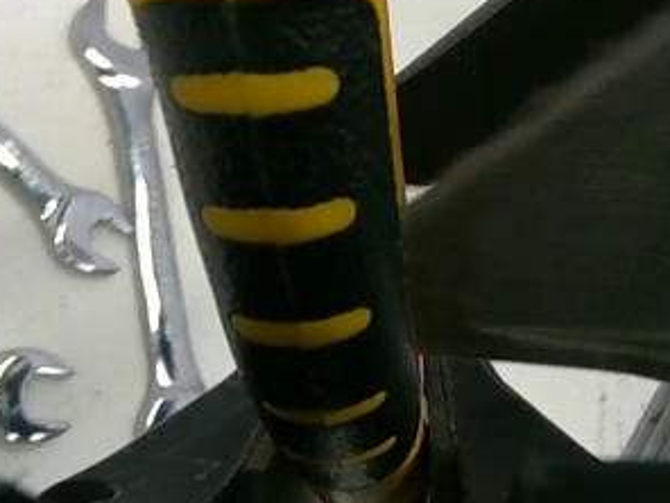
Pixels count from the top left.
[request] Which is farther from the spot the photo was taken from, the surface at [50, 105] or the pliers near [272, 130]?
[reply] The surface at [50, 105]
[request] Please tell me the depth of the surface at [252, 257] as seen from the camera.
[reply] Around 6.1 centimeters
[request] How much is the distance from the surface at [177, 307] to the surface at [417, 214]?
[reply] Around 24.8 centimeters
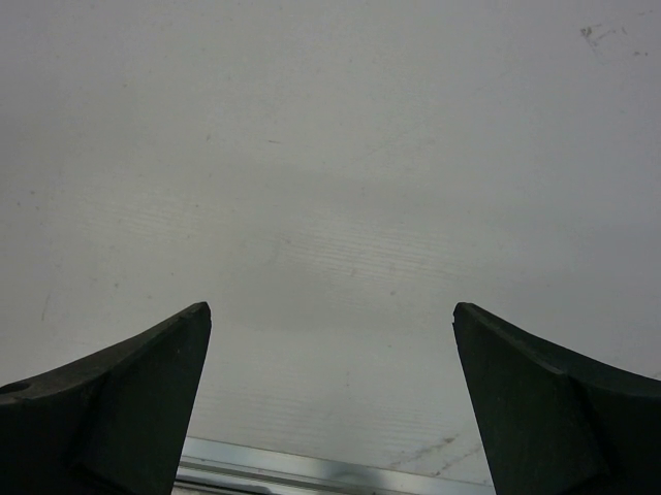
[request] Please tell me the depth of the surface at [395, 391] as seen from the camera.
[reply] Around 34.8 centimeters
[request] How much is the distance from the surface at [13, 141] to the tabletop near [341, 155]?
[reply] Around 30.8 centimeters
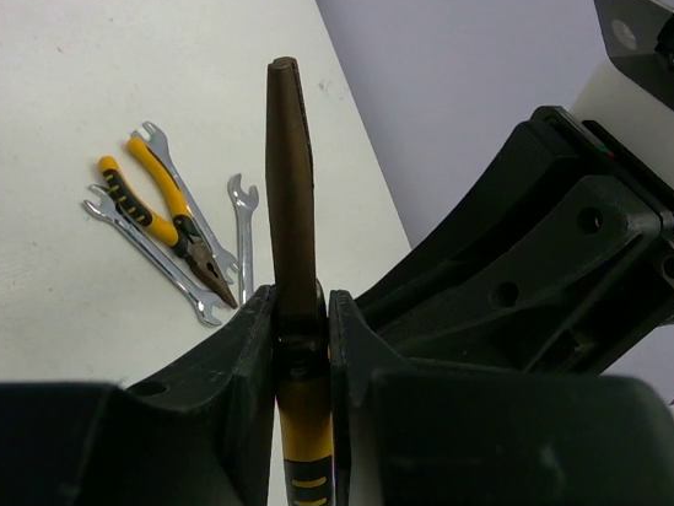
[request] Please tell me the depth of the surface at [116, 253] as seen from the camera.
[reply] Around 34.4 centimeters
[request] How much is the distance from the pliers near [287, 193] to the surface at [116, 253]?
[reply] Around 28.0 centimeters
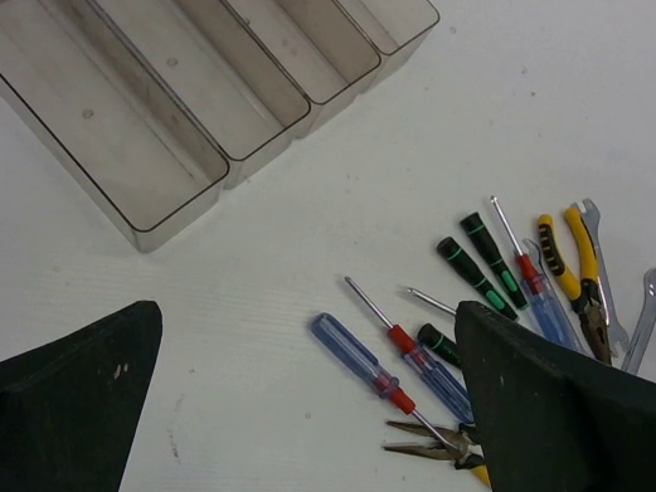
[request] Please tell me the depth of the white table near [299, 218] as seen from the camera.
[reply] Around 39.9 centimeters
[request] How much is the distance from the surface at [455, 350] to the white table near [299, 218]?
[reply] Around 16.6 centimeters
